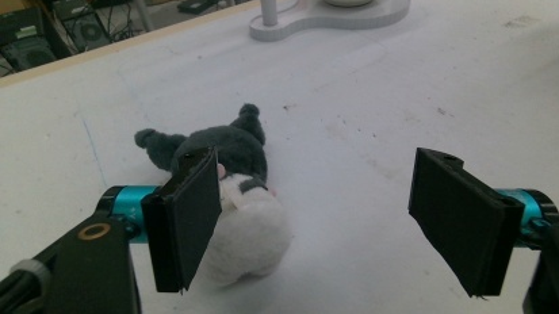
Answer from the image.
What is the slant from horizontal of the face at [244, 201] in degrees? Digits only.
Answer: 11
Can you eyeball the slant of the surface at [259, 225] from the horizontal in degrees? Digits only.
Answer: 54
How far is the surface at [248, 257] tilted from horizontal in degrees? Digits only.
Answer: 75
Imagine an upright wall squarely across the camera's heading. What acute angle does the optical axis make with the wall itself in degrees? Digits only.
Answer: 42
